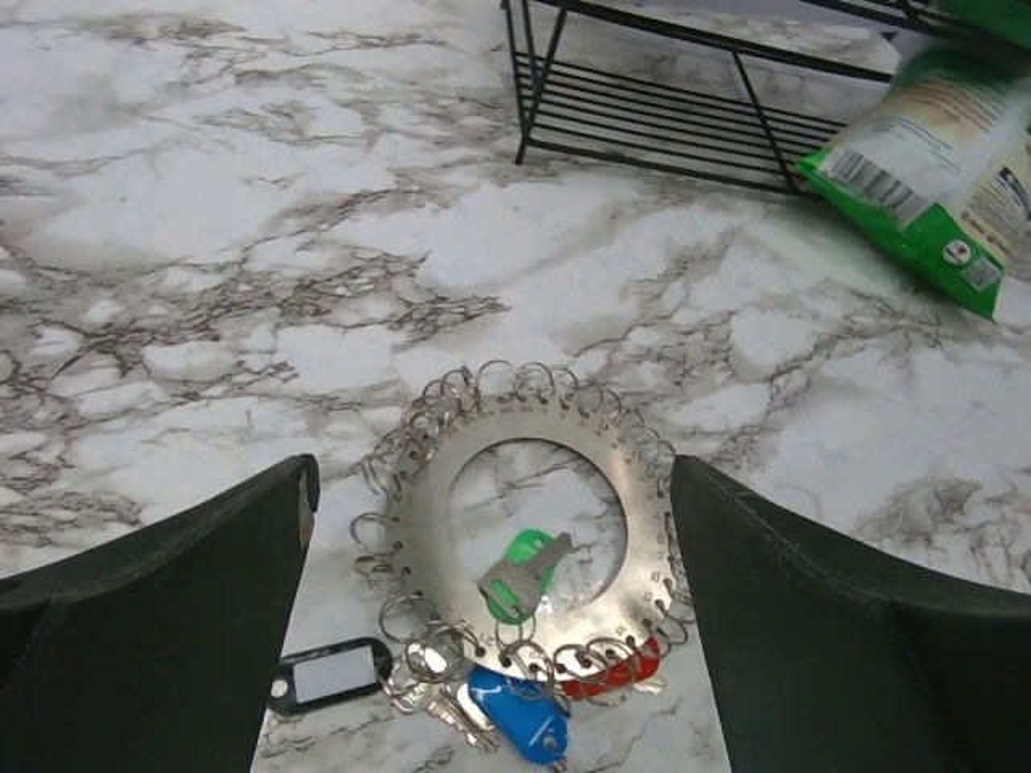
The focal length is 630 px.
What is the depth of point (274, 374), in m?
0.302
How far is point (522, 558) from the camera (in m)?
0.286
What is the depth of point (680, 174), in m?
0.452
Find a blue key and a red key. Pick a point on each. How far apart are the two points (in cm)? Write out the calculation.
Blue key: at (532, 723), depth: about 24.6 cm
Red key: at (635, 669), depth: about 27.0 cm
Offset across the image: about 4.6 cm
Depth offset = 27.0 - 24.6 = 2.4 cm
Total distance = sqrt(offset across the image^2 + depth offset^2) = sqrt(4.6^2 + 2.4^2) = 5.2 cm
